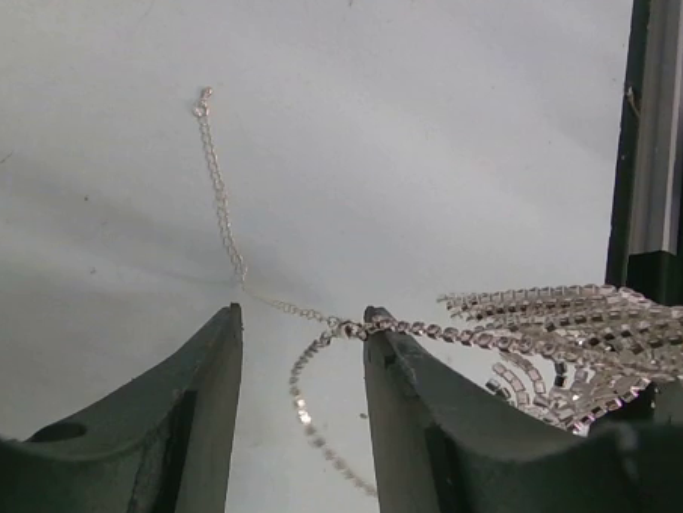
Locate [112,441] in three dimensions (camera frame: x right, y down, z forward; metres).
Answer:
(-0.027, 0.022, 0.068)

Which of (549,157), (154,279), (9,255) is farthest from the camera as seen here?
(549,157)

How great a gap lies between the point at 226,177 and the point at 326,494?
10.8 centimetres

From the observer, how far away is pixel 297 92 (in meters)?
0.206

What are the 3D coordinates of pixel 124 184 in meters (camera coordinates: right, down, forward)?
(-0.064, -0.021, 0.170)

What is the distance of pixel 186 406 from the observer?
8.5 cm

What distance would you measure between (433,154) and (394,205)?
31mm

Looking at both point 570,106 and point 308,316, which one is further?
point 570,106

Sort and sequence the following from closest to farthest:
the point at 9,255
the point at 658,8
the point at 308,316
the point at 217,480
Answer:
the point at 217,480
the point at 9,255
the point at 308,316
the point at 658,8

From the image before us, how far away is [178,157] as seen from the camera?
18.0 centimetres

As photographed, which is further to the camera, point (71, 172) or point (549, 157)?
point (549, 157)

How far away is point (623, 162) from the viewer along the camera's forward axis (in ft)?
1.045

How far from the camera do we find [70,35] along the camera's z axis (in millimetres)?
166

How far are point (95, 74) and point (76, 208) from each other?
41 mm

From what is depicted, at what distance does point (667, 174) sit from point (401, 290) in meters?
0.190

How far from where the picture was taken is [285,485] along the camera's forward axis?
186mm

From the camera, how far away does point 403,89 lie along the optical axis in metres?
0.232

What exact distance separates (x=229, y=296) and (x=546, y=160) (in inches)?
6.56

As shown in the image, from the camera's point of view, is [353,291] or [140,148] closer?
[140,148]

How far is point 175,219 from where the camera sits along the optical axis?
0.177 metres

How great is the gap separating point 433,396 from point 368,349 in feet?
0.150

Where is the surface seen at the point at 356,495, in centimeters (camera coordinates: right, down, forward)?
(0.5, 8.0, 19.9)

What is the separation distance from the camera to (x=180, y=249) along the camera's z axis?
17.6 cm
